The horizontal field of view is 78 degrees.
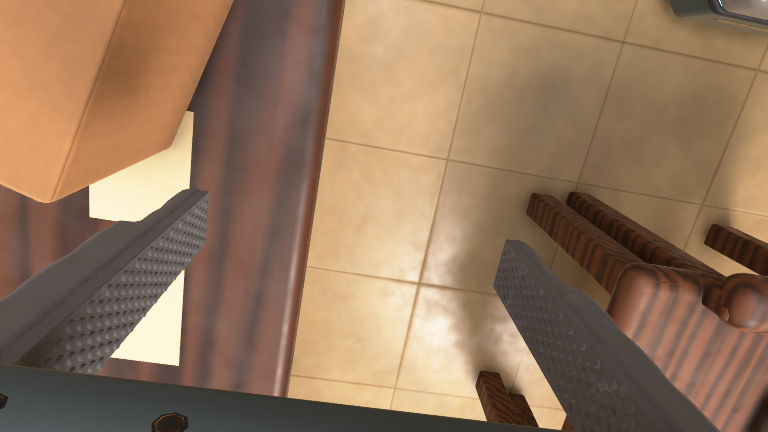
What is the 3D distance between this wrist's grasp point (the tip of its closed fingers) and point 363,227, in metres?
0.962

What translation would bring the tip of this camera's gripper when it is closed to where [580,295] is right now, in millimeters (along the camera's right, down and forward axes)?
(79, 17, -44)

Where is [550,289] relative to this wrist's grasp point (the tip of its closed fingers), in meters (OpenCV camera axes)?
(0.070, 0.015, -0.043)

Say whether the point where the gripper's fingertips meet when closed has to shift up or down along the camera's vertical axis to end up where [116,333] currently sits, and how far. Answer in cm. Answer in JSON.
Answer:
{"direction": "down", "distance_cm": 2.1}

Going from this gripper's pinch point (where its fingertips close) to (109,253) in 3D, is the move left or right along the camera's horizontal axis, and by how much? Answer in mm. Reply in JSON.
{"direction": "left", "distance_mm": 64}

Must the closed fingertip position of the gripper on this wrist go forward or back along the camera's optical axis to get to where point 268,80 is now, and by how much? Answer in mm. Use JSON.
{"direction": "forward", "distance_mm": 116}

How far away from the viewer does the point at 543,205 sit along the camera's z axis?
1073mm

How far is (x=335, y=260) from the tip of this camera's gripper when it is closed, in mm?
997

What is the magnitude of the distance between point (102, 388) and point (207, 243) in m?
0.305

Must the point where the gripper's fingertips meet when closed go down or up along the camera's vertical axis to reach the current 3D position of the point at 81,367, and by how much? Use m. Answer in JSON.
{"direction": "down", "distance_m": 0.025}

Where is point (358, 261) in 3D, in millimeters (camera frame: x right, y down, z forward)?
(-65, 115, 1197)

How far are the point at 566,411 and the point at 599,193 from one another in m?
1.139

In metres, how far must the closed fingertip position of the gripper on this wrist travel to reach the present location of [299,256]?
0.172

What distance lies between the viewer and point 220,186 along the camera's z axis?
0.346 meters

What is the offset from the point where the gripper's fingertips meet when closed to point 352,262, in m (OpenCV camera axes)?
(-0.068, 0.107, 0.990)

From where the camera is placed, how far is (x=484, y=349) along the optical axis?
1296 millimetres

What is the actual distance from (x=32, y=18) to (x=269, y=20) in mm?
155

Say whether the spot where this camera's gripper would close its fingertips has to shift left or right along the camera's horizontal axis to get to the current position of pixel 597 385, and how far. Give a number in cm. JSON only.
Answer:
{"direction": "right", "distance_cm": 6.9}

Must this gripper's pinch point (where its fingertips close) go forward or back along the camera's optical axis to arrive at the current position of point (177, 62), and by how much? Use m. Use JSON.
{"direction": "forward", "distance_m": 0.055}

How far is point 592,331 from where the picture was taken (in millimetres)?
139
